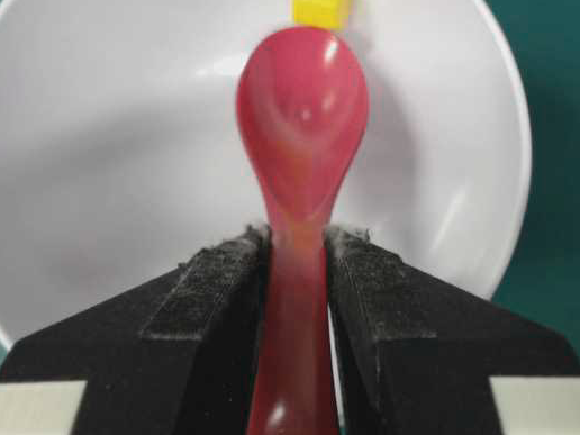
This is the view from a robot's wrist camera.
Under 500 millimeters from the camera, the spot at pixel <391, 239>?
yep
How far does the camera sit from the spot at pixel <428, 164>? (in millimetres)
223 millimeters
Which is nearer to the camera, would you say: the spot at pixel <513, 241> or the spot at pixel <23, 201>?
the spot at pixel <513, 241>
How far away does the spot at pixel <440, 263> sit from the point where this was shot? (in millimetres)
203 millimeters
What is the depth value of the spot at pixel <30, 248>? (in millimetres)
210 millimeters
